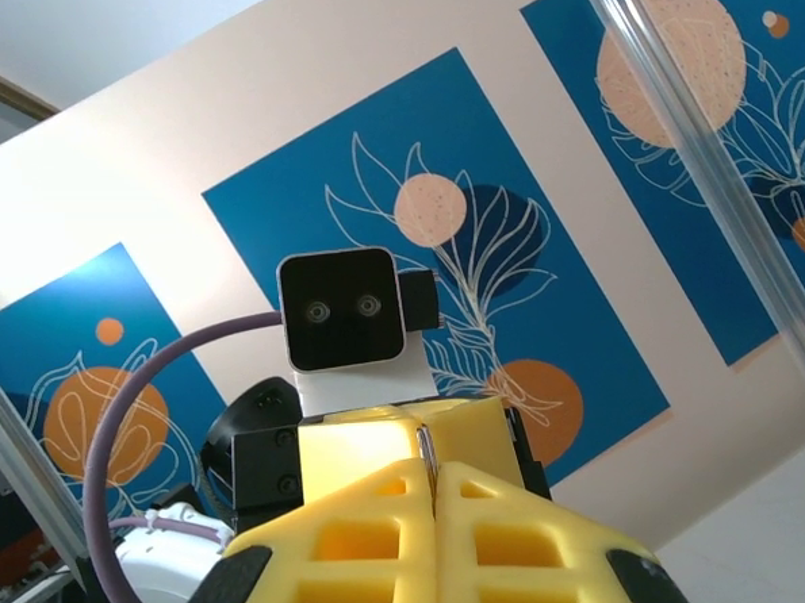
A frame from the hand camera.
Q: Move the jaws to point at the bright upright strip at <426, 463>: how far each way?
A: 0.2 centimetres left; 0.4 centimetres up
